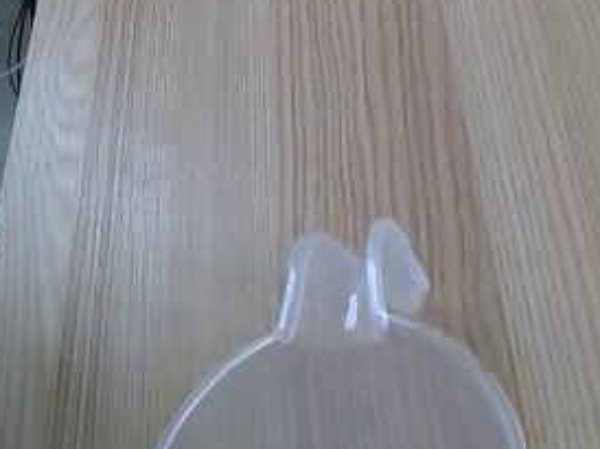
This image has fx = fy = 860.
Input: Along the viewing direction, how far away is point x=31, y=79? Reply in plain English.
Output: Around 426 mm.
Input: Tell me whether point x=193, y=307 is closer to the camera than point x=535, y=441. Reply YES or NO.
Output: NO
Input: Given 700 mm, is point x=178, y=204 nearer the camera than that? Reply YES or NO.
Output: YES
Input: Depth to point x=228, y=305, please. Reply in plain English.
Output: Estimated at 340 mm.
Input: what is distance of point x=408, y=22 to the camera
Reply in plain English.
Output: 389 mm from the camera.
